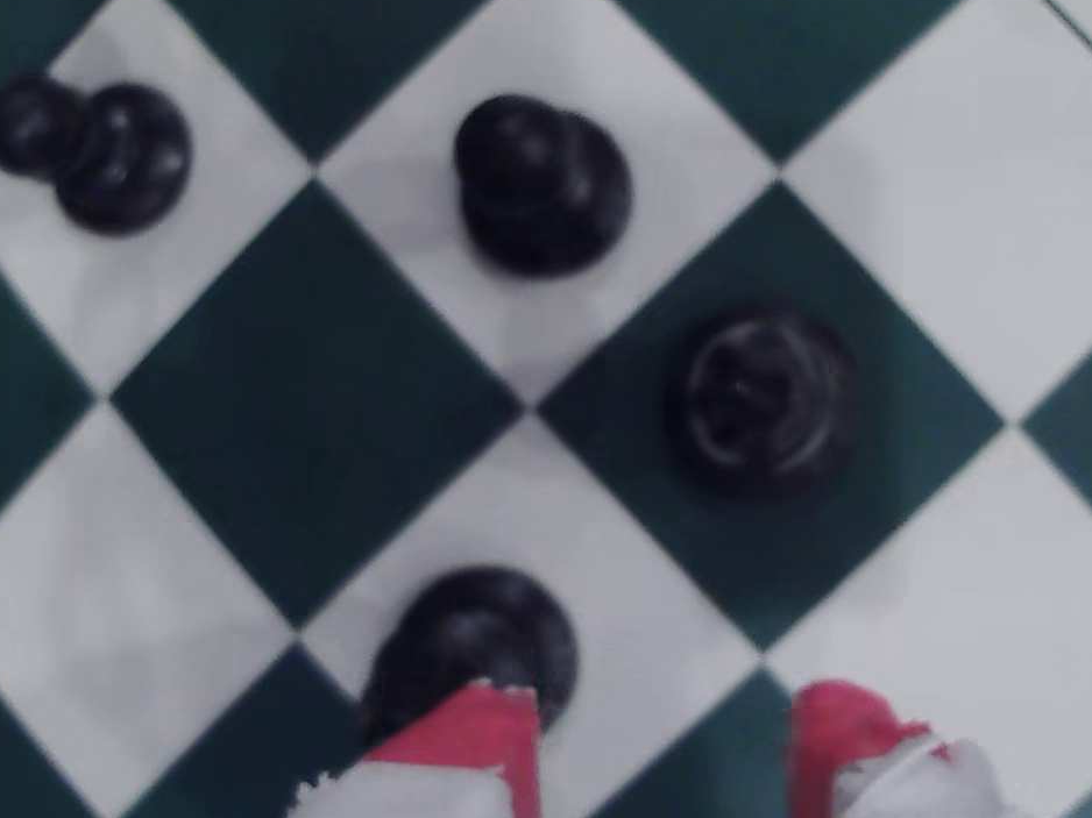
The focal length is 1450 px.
the black bishop_width ... 2 cm
estimated depth of the black bishop ... 14 cm
